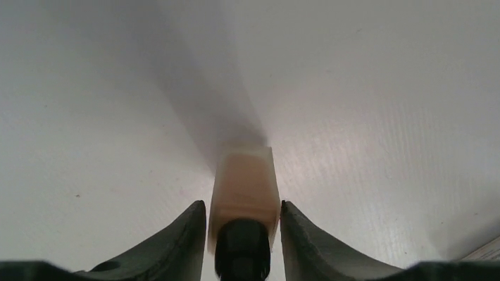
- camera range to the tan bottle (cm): 14
